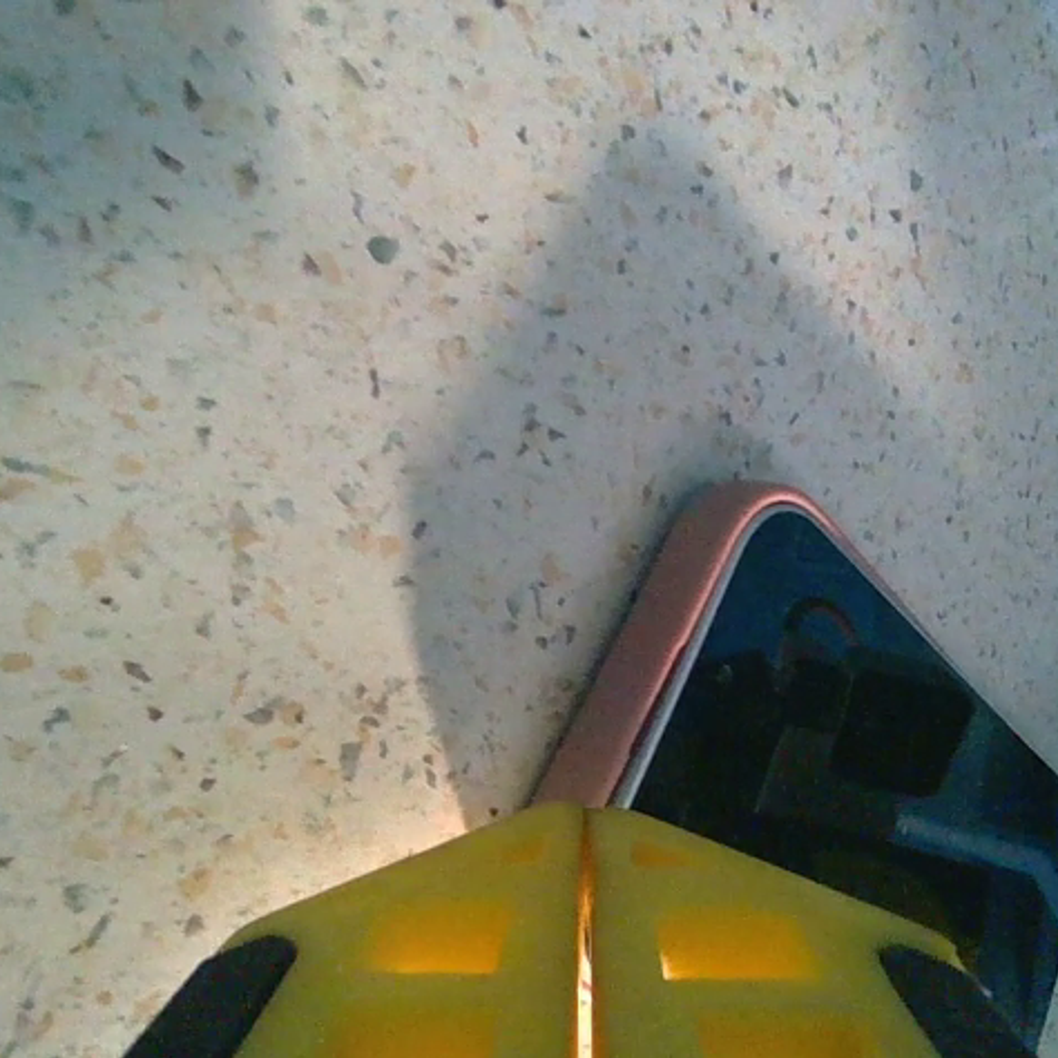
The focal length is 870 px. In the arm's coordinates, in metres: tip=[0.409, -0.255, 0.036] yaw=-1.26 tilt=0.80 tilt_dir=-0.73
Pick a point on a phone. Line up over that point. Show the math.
Phone: pixel (775, 713)
Spot straight below the gripper: (469, 791)
Error right in the picture ≈ 0.045 m
Error up in the picture ≈ 0.005 m
Picture right, in the arm's axes = (cos(yaw), sin(yaw)) = (cos(-1.26), sin(-1.26)) = (0.306, -0.952)
Picture up, in the arm's axes = (-sin(yaw), cos(yaw)) = (0.952, 0.306)
Move = error right · picture right + error up · picture up = 0.045 · (0.306, -0.952) + 0.005 · (0.952, 0.306) = (0.019, -0.041) m
Goal = tip + move = (0.409, -0.255) + (0.019, -0.041) = (0.428, -0.296) m
Length of the move = √(0.019² + (-0.041)²) = 0.045 m
Lined up before the move (within 0.02 m)? 0.045 ≥ 0.02, so no
